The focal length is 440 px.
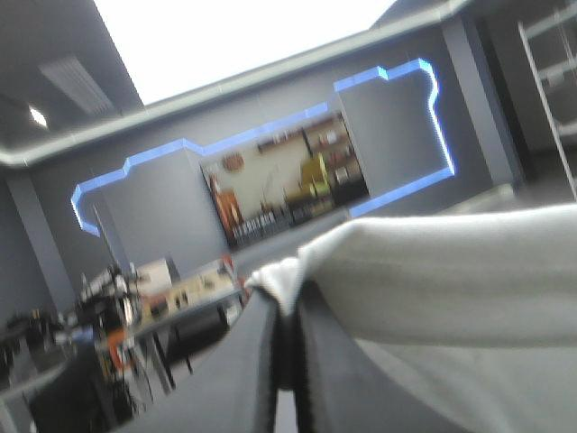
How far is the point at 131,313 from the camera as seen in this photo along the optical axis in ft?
8.844

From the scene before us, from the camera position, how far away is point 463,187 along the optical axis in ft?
15.493

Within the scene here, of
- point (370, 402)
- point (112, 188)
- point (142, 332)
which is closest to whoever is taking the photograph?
point (370, 402)

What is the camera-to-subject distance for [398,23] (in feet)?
15.010

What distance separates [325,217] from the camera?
4.652m

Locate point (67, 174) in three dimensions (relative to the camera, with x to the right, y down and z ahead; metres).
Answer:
(-2.104, -0.191, 4.344)

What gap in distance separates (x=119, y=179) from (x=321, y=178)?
201.8 centimetres

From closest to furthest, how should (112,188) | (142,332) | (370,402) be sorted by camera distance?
1. (370,402)
2. (142,332)
3. (112,188)

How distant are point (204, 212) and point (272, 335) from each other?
4.499 m

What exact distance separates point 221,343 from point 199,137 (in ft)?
14.801

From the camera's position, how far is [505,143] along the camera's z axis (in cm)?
455.4

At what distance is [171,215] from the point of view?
14.661ft

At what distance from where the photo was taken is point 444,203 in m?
4.712

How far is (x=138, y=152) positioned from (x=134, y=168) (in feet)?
0.539

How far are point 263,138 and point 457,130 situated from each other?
2.031 meters

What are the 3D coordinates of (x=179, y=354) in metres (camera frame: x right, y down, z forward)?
(-0.665, 1.019, 2.842)

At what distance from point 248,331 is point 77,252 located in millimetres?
4769

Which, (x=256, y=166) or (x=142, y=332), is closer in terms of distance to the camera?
(x=142, y=332)

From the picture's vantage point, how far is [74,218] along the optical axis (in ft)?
14.320

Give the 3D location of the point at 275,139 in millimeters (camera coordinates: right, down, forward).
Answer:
(-98, -566, 4575)

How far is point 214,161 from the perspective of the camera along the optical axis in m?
4.527

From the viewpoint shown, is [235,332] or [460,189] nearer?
[235,332]
